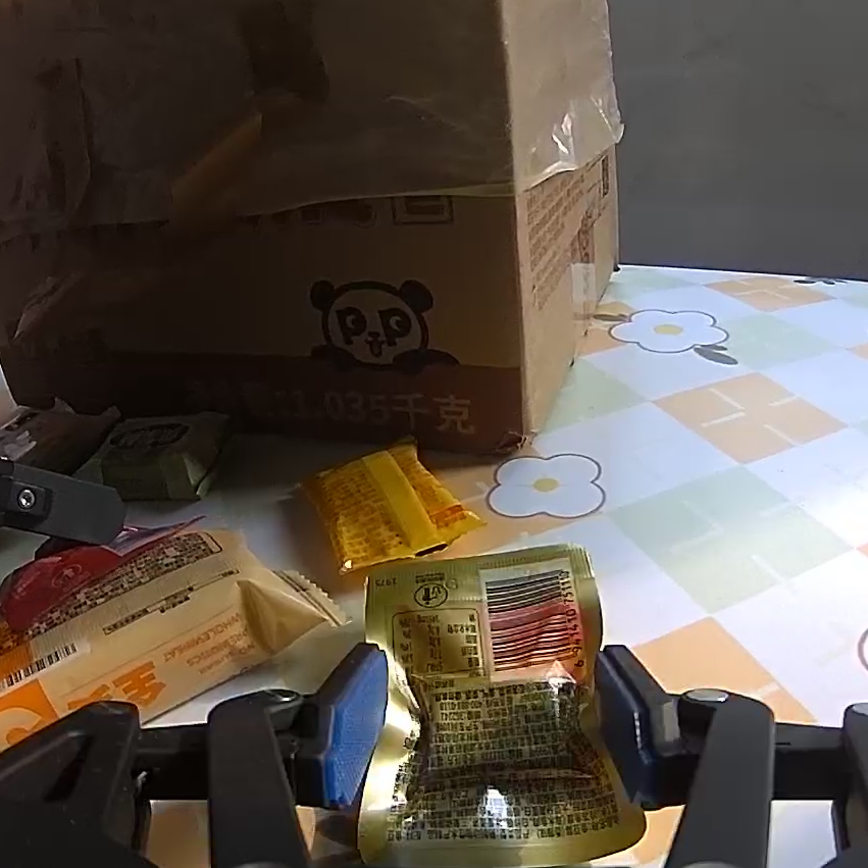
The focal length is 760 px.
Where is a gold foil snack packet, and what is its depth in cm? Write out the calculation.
Pixel: (381, 509)
Edges: (326, 530), (444, 486)
Span in the image = √((444 − 326)² + (530 − 486)²) = 126 px
Real span ≈ 4.0 cm
Distance = focal length × real span / span in the image = 760 × 4.0 / 126 = 24.1 cm
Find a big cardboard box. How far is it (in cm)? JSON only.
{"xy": [279, 128], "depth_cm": 22.4}
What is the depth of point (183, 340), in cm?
29.1
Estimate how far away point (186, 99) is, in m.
0.229
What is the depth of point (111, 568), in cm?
18.7
